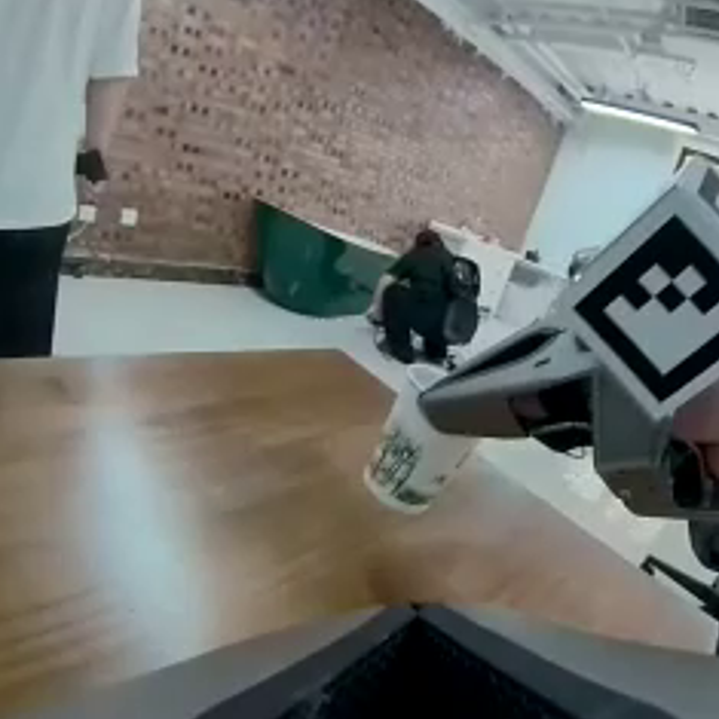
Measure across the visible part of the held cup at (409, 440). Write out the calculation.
Actual size ≈ 5.7 cm
Endpoints: (382, 425), (457, 468)
Size in pixels = √((457 − 382)² + (468 − 425)²) = 86 px
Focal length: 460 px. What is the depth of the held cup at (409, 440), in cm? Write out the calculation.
Distance from the camera = focal length × actual size / size in pixels = 460 × 5.7 / 86 = 30.5 cm
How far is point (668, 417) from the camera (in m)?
0.175
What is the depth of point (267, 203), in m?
2.813
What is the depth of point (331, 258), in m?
2.959
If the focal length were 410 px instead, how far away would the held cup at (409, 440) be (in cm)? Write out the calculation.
Distance from the camera = focal length × actual size / size in pixels = 410 × 5.7 / 86 = 27.2 cm
